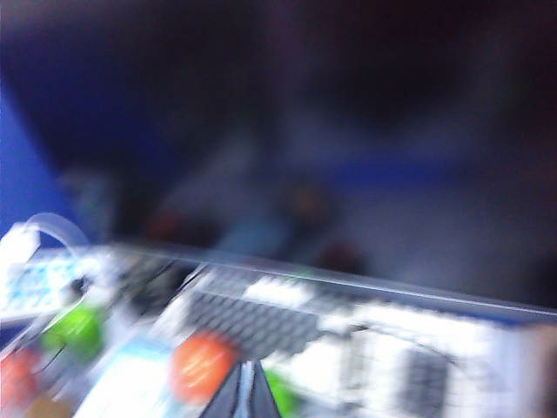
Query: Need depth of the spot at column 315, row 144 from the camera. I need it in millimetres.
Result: ~314 millimetres
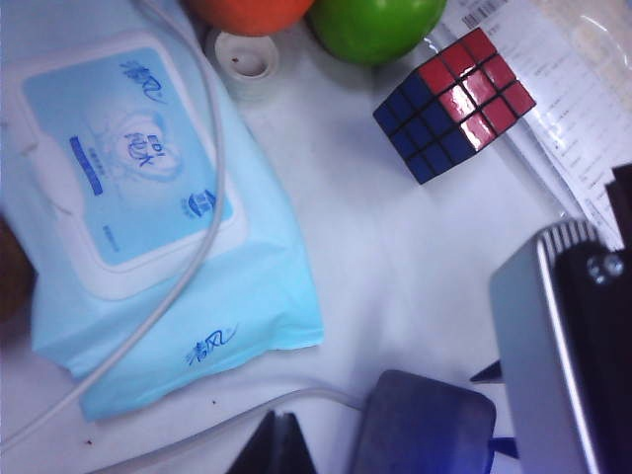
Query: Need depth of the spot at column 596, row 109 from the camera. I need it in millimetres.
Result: ~341 millimetres
